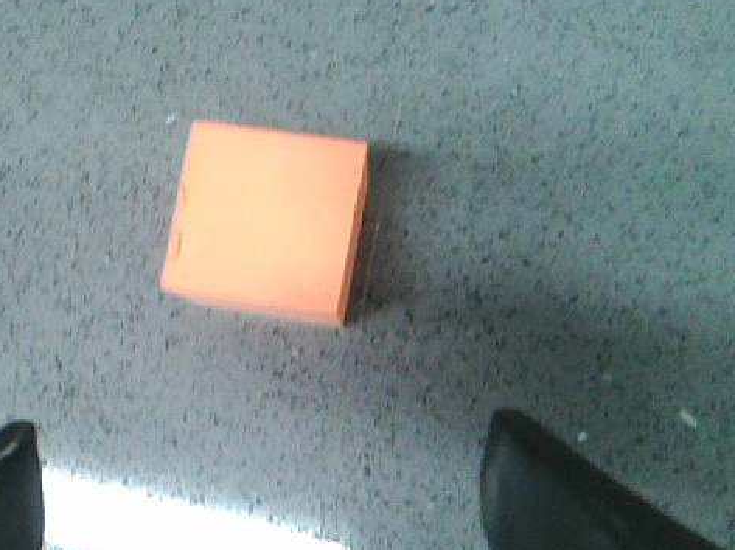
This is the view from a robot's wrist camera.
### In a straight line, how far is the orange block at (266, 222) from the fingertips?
14.3 centimetres

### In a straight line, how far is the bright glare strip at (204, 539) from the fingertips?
19.8 centimetres

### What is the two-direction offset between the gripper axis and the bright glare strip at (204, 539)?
left: 2.6 centimetres, then down: 13.4 centimetres

